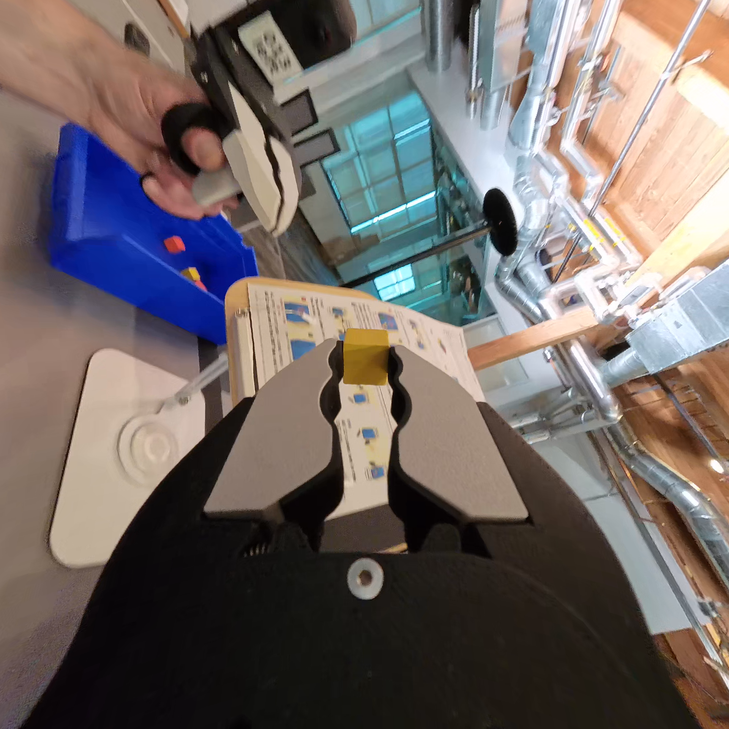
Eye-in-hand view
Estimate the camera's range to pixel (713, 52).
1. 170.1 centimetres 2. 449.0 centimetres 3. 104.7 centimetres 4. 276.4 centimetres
1. 170.1 centimetres
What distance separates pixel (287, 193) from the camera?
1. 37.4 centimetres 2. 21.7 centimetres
2. 21.7 centimetres
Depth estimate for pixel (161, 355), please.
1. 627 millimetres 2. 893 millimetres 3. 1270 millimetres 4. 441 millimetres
4. 441 millimetres
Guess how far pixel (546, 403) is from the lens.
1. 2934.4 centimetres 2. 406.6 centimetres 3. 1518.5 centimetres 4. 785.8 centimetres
2. 406.6 centimetres
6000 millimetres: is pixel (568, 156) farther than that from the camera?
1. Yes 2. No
2. No
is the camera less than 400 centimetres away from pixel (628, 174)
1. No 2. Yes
2. Yes
